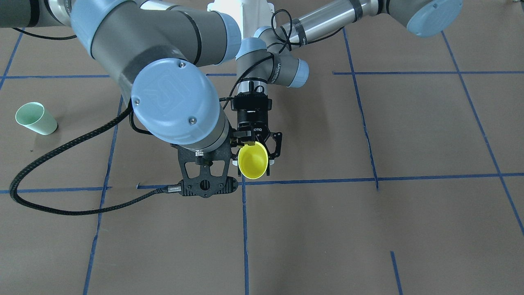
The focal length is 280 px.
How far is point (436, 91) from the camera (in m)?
1.009
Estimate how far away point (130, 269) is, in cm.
72.9
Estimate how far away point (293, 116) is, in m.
0.936
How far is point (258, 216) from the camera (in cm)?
79.9
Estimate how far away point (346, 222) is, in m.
0.804
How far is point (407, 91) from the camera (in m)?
1.001
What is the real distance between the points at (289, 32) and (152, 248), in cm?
69.4
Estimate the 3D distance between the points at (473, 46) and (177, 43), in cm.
123.9
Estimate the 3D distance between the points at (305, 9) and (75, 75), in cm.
88.8
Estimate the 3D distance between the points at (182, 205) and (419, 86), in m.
0.905
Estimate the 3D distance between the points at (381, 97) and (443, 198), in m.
0.375
